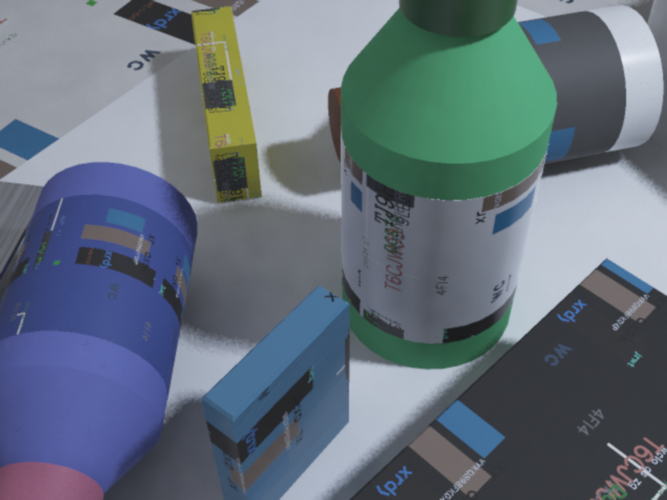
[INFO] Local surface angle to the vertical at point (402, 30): 32°
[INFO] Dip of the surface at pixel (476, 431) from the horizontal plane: 0°
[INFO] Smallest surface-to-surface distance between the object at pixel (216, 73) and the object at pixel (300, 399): 10 centimeters
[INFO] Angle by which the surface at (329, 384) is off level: 90°
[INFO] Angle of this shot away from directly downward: 42°
